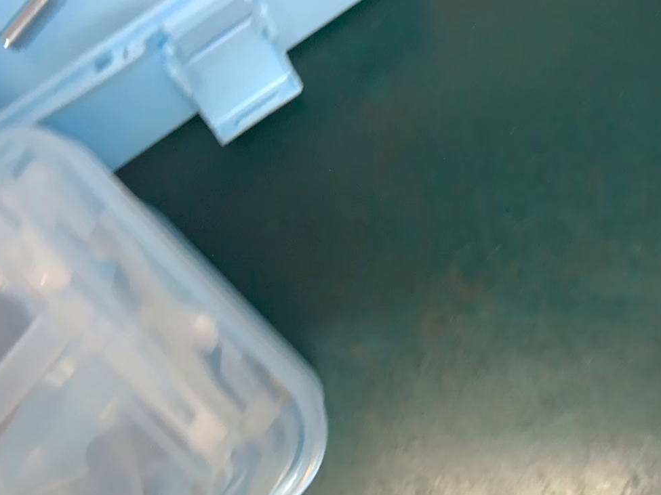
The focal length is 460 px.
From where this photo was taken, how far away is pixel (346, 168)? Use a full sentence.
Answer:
Along the camera's viewing axis, pixel (346, 168) is 23.9 cm out.
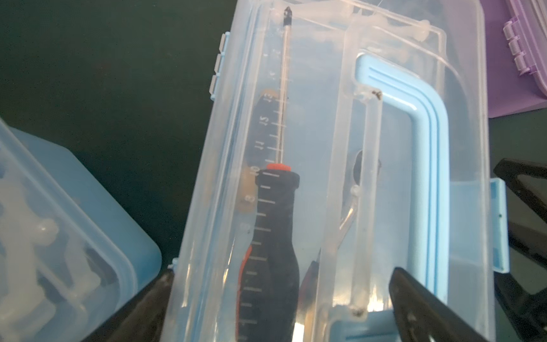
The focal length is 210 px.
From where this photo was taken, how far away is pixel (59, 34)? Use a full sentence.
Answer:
Along the camera's viewing axis, pixel (59, 34) is 20.1 cm out.
